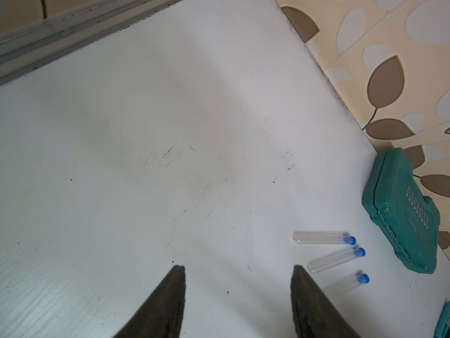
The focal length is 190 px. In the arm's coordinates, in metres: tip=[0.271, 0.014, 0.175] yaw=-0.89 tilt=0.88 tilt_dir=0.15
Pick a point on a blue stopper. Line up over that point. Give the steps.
Blue stopper: at (350, 240)
Where the gripper would land: (168, 244)
Error right in the image ≈ 0.351 m
Error up in the image ≈ -0.010 m (measured parallel to the ground, though from here the point appears above the landing spot)
Image right, in the arm's axes = (cos(yaw), sin(yaw)) = (cos(-0.89), sin(-0.89)) = (0.629, -0.777)
Image up, in the arm's axes = (-sin(yaw), cos(yaw)) = (0.777, 0.629)
Move = error right × image right + error up × image up = 0.351 × (0.629, -0.777) + (-0.010) × (0.777, 0.629) = (0.213, -0.279) m
Goal = tip + move = (0.271, 0.014) + (0.213, -0.279) = (0.484, -0.265) m
Distance to move = √(0.213² + (-0.279)²) = 0.351 m
Lined up already (within 0.02 m)? 0.351 ≥ 0.02, so no
